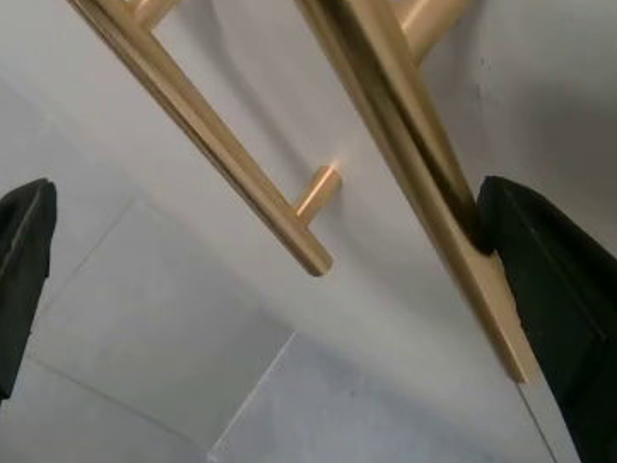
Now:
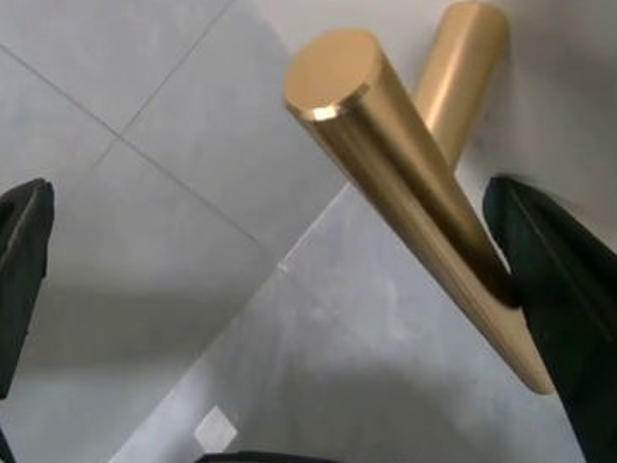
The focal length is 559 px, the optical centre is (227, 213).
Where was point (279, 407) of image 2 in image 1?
out of view
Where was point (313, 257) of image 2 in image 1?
[245, 444]
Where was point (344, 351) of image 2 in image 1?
out of view
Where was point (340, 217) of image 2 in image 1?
[270, 397]
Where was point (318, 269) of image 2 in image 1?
[251, 458]
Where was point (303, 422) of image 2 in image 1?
out of view
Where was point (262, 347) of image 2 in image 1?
out of view
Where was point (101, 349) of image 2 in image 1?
out of view
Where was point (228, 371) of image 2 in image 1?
out of view
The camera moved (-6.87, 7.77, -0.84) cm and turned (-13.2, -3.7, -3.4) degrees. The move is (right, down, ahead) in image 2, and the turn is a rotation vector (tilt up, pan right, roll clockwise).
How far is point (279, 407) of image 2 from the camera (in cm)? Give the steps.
Same point in image 1: out of view, so can't triangulate
Estimated depth ~ 82.6 cm
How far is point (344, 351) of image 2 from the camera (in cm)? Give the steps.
Same point in image 1: out of view, so can't triangulate
Estimated depth ~ 79.4 cm
